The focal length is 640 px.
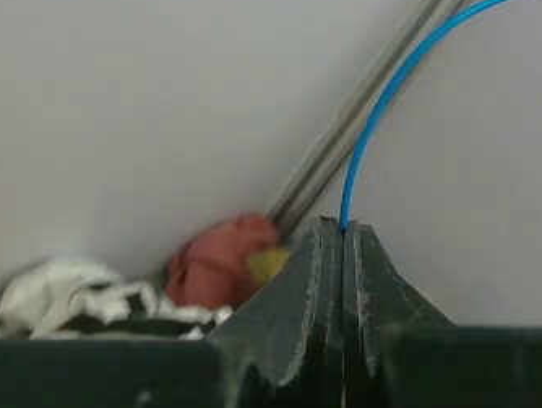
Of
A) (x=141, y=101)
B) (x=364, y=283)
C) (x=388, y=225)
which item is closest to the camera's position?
(x=364, y=283)

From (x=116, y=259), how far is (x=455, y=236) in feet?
1.063

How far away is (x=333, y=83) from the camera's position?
60.5cm

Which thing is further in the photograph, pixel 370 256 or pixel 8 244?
pixel 8 244

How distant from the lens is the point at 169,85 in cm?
48.9

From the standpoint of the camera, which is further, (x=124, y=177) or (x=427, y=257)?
(x=427, y=257)

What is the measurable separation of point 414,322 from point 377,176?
1.910 ft

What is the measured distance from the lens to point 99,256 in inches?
24.05

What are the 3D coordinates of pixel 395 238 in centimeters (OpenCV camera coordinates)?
(12.7, 3.5, 64.6)

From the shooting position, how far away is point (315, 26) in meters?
0.527

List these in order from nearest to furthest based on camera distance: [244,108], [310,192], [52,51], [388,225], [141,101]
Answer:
[52,51] → [141,101] → [244,108] → [388,225] → [310,192]

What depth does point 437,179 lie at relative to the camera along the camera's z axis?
61.0 cm

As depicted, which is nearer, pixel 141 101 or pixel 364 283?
pixel 364 283

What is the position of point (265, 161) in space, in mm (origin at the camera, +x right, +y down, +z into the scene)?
(-4, -43, 646)

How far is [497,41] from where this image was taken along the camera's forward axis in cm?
55.8

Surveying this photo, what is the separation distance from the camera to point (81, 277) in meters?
0.551

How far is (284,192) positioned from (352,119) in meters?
0.118

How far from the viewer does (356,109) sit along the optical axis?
0.641 meters

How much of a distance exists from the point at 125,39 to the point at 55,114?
0.233 feet

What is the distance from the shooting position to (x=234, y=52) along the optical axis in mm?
500

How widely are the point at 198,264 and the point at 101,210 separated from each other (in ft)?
0.414

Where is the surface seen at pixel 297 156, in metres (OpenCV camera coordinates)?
(0.029, -0.050, 0.672)

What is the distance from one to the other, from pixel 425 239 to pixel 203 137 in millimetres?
239
